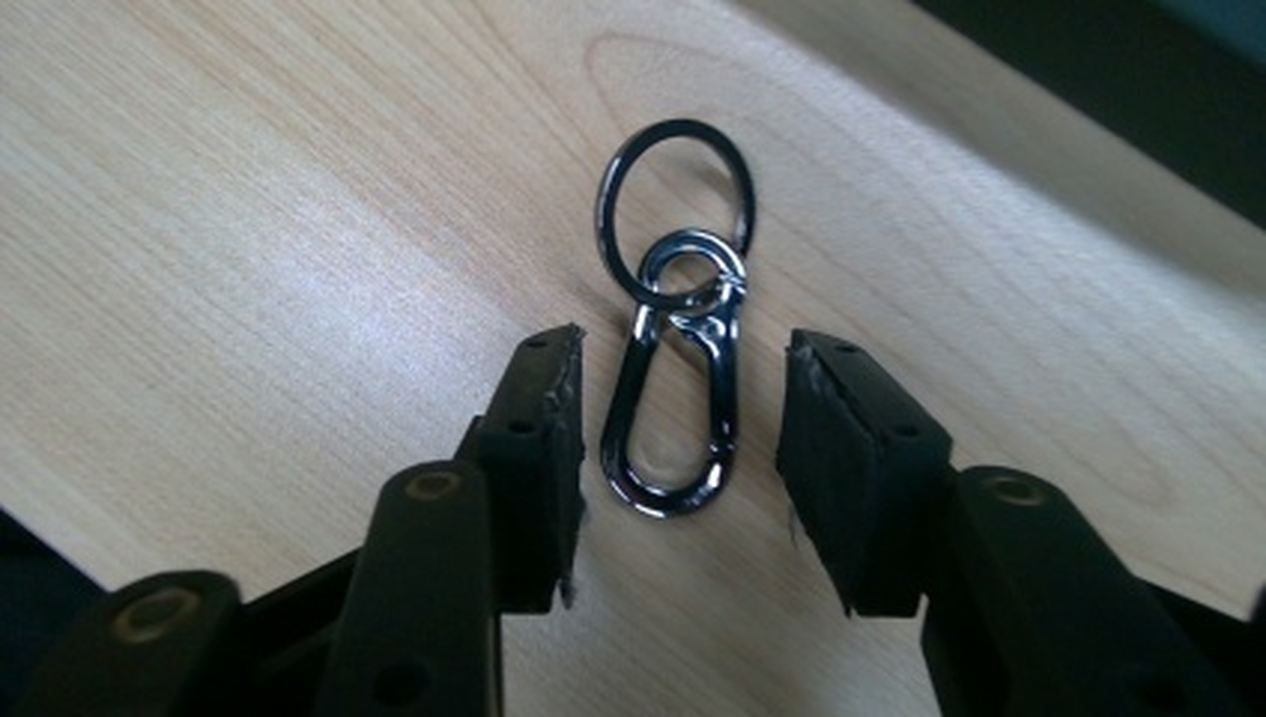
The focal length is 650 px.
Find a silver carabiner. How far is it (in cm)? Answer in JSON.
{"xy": [706, 324], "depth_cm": 11.1}
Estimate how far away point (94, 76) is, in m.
0.12
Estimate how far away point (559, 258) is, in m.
0.12
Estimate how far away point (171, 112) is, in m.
0.12
